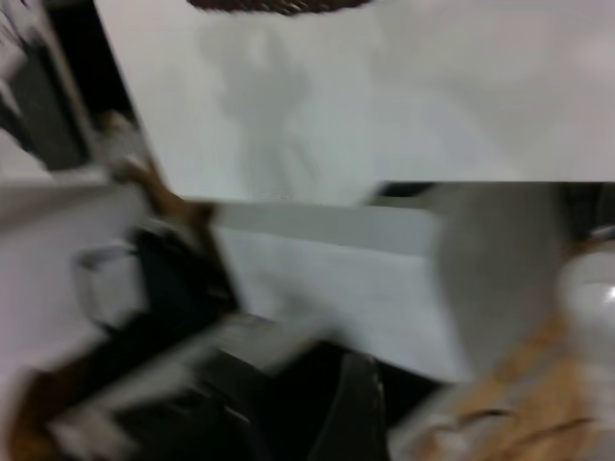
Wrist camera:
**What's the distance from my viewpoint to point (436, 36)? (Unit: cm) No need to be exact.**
40 cm

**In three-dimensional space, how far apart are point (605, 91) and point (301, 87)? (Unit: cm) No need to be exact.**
27 cm

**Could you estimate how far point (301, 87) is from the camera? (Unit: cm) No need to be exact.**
53 cm

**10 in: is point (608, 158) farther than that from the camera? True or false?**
true

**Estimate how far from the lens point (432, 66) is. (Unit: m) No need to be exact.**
0.41 m

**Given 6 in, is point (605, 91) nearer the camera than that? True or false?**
false

